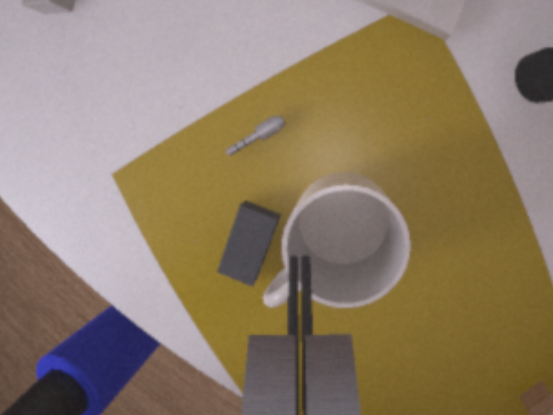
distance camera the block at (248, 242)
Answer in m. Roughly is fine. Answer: 0.30 meters
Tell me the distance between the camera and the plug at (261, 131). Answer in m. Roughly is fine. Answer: 0.30 meters
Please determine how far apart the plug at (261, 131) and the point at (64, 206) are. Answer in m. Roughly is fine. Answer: 0.21 meters
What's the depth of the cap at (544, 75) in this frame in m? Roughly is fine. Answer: 0.24 meters
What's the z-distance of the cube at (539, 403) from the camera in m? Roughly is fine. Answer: 0.29 meters
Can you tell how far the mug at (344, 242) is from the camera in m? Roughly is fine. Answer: 0.31 meters
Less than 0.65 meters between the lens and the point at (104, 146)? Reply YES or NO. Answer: YES
